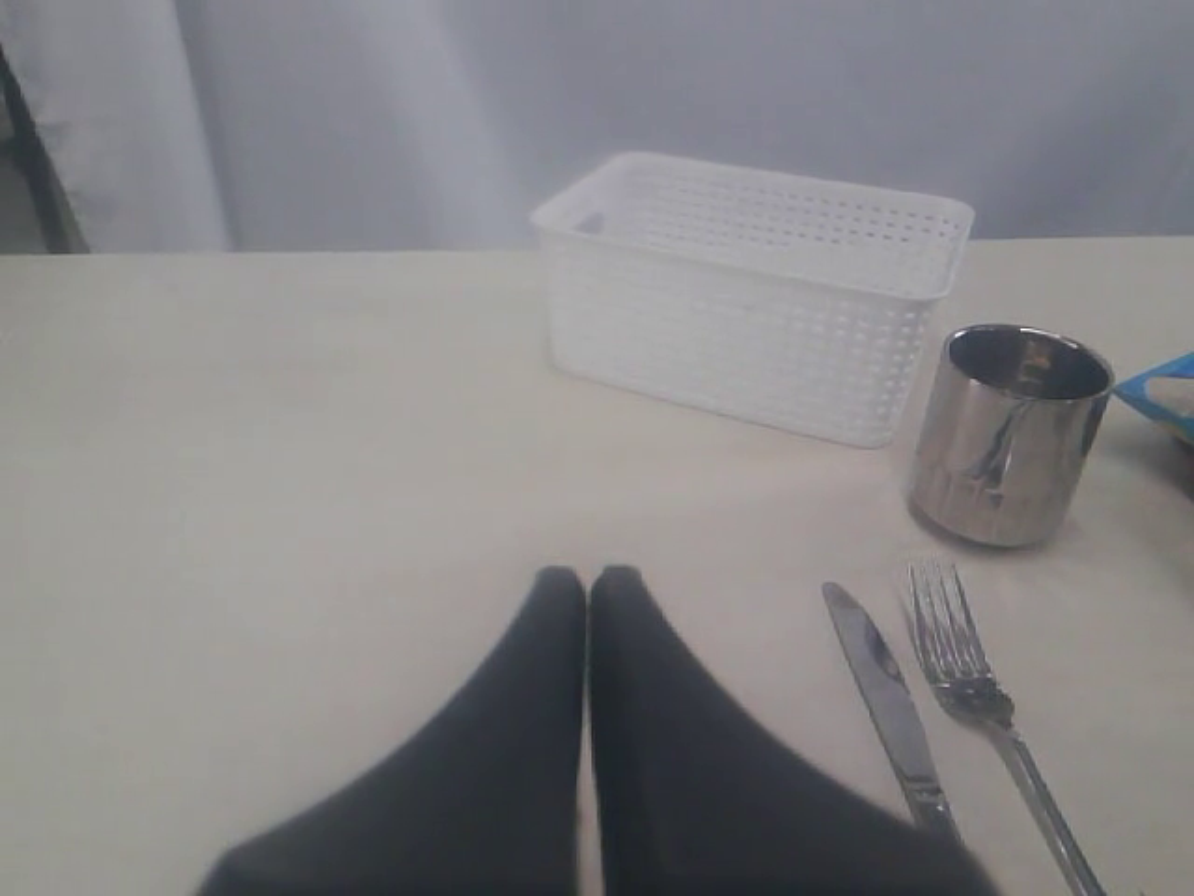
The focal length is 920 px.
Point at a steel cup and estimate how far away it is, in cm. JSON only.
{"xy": [1006, 434], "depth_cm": 37.7}
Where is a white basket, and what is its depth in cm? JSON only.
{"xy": [747, 325], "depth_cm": 45.9}
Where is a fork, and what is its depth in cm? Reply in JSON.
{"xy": [980, 699], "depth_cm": 34.0}
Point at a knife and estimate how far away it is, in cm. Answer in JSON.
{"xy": [885, 699], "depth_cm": 33.9}
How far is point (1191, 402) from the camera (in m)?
0.453
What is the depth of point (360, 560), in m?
0.402
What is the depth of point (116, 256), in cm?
68.7
